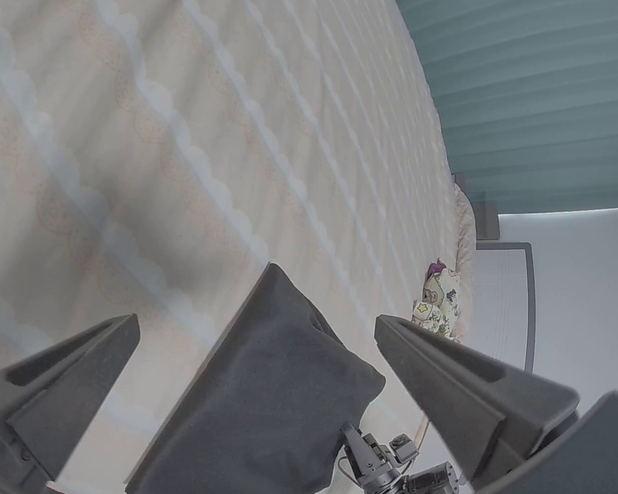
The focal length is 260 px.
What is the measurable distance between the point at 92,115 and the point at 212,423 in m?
0.226

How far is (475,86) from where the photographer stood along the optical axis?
3.801 feet

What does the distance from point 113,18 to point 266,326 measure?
25.2 cm

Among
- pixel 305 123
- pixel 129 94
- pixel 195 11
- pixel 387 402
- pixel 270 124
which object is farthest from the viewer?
pixel 387 402

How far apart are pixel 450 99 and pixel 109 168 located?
5.577 feet

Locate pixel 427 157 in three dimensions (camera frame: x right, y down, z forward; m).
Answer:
(0.394, -0.273, 0.787)

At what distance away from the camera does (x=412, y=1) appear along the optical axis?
3.049ft

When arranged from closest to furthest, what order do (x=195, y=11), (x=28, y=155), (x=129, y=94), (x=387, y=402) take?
(x=28, y=155), (x=129, y=94), (x=195, y=11), (x=387, y=402)

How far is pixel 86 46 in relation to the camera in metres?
0.081

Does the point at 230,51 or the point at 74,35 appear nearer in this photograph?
the point at 74,35

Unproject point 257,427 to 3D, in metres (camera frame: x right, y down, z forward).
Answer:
(-0.037, 0.156, 0.199)

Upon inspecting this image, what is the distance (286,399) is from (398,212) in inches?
15.75

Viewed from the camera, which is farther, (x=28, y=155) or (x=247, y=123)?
(x=247, y=123)

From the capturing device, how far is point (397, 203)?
1.655 feet

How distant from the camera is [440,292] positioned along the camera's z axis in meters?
0.701

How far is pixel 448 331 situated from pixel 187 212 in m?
0.750

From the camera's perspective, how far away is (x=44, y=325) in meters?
0.089

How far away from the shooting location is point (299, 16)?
0.793 ft

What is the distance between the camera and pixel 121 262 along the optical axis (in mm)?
122

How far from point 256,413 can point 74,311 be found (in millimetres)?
162

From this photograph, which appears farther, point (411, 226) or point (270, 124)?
point (411, 226)

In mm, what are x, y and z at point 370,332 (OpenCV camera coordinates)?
(99, 137, 415)

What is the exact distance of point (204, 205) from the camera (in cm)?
16.6
